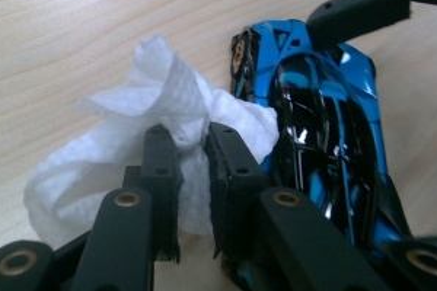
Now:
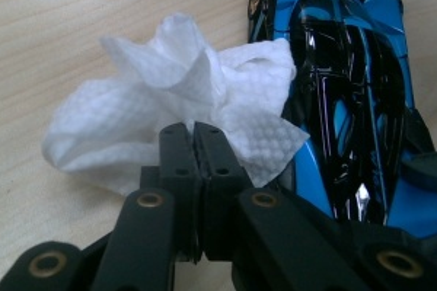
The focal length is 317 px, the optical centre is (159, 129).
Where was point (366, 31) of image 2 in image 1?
[340, 101]
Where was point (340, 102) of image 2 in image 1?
[315, 175]
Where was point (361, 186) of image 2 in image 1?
hidden
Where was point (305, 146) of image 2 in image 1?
hidden
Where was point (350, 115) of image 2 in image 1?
[325, 189]
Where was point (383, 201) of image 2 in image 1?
hidden
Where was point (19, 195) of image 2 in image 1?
hidden
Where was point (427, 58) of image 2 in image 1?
[400, 114]
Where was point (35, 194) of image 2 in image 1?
hidden
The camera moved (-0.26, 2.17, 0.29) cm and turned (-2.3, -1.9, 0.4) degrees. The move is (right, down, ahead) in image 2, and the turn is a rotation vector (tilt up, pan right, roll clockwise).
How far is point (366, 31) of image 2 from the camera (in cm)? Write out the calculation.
Match in image 1: (340, 101)
Lens distortion: small
Corrected for the turn = (340, 101) rotated by (2.3, 1.9, -0.4) degrees = (355, 86)
Parallax in y = 86 − 31 = 55 px
Pixels from centre = 86 − 129 = -43 px
Depth = (focal length × move down − pixels from centre × move ahead) ÷ parallax = (317 × 2.17 − (-43) × 0.29) ÷ 55 = (687.89 − (-12.47)) ÷ 55 = 700.36 ÷ 55 = 12.7 cm
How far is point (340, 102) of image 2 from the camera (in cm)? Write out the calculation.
Match in image 1: (315, 175)
Lens distortion: small
Corrected for the turn = (315, 175) rotated by (2.3, 1.9, -0.4) degrees = (328, 162)
Parallax in y = 162 − 102 = 60 px
Pixels from centre = 162 − 129 = 33 px
Depth = (focal length × move down − pixels from centre × move ahead) ÷ parallax = (317 × 2.17 − 33 × 0.29) ÷ 60 = (687.89 − 9.57) ÷ 60 = 678.32 ÷ 60 = 11.3 cm
